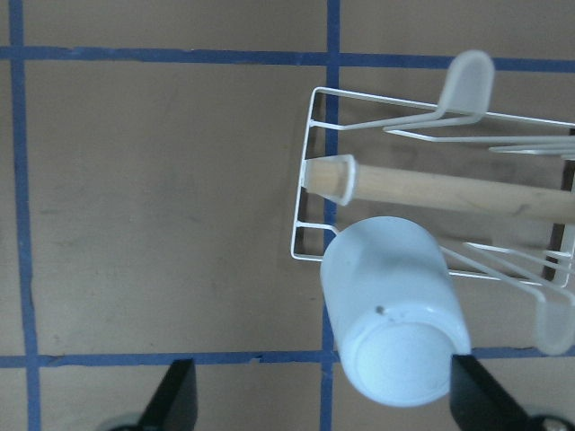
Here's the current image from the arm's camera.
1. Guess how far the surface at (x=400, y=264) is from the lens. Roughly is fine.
Around 0.20 metres.
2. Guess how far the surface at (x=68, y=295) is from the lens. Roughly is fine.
Around 0.33 metres.
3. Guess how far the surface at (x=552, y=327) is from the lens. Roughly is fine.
Around 0.19 metres.
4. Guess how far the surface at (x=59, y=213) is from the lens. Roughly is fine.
Around 0.32 metres.
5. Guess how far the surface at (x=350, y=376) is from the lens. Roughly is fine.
Around 0.19 metres.
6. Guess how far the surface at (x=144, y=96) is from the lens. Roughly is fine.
Around 0.32 metres.
